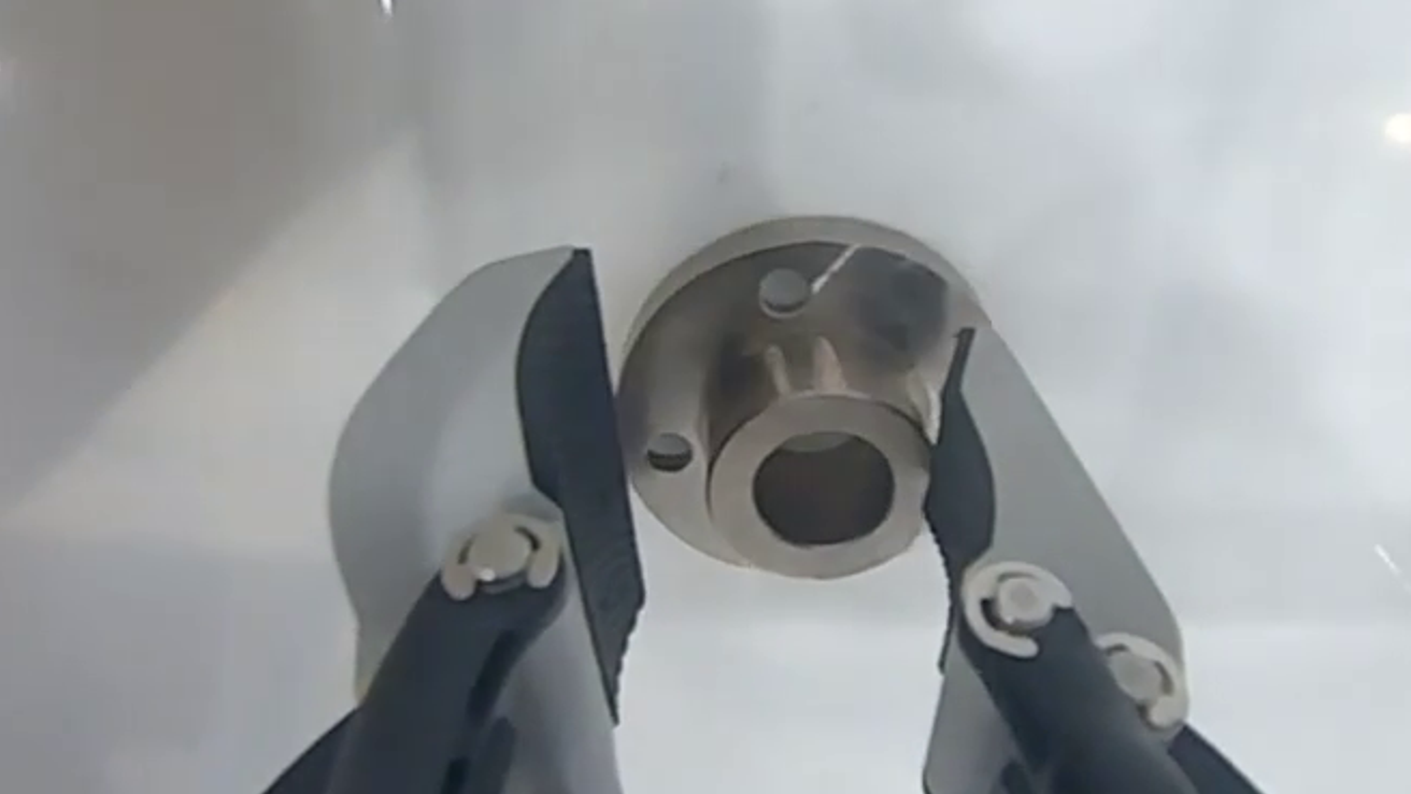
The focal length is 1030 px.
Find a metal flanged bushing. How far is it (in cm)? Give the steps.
Location: (788, 366)
Opposite edges: (740, 565), (833, 222)
Apparent size = sqrt((833 - 740)**2 + (565 - 222)**2) = 355 px
Physical size ~ 4.8 cm
Distance from the camera = focal length * physical size / apparent size = 1030 * 4.8 / 355 = 13.9 cm
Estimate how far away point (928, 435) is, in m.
0.131
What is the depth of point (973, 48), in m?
0.124
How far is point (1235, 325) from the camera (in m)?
0.144
